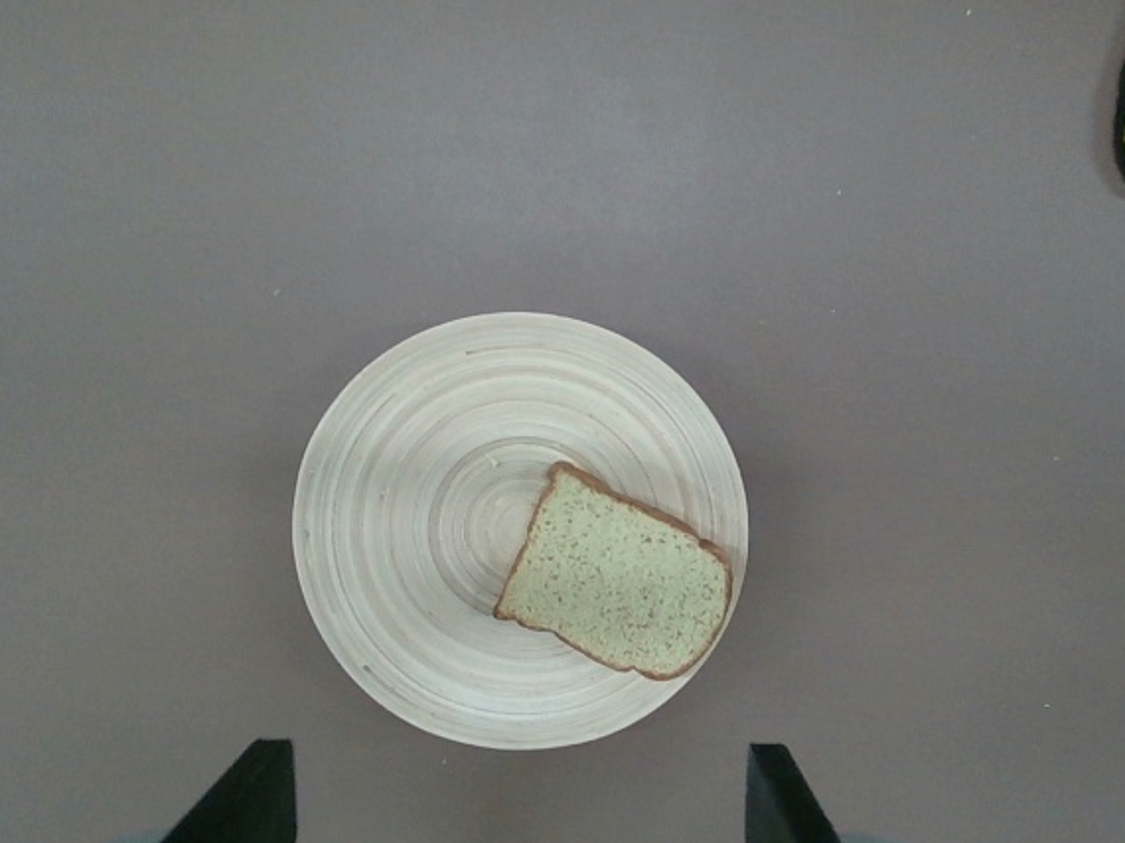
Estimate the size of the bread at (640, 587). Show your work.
True size ≈ 14.1 cm
Edge pixels: (527, 538), (724, 624)
Apparent size = √((724 - 527)² + (624 - 538)²) = 215 px
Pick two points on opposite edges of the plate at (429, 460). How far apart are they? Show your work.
True size ≈ 29.8 cm
Edge pixels: (520, 312), (520, 747)
Apparent size = 747 - 312 = 435 px
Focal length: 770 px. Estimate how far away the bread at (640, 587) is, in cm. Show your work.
Depth = focal length × true size / apparent size = 770 × 14.1 / 215 = 50.5 cm
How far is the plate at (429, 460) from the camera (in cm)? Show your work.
Depth = focal length × true size / apparent size = 770 × 29.8 / 435 = 52.7 cm
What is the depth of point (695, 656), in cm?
50.3
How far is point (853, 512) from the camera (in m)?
0.540
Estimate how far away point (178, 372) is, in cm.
51.1
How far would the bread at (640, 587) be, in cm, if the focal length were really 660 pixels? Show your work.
Depth = focal length × true size / apparent size = 660 × 14.1 / 215 = 43.3 cm
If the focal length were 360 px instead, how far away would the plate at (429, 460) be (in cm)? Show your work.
Depth = focal length × true size / apparent size = 360 × 29.8 / 435 = 24.7 cm
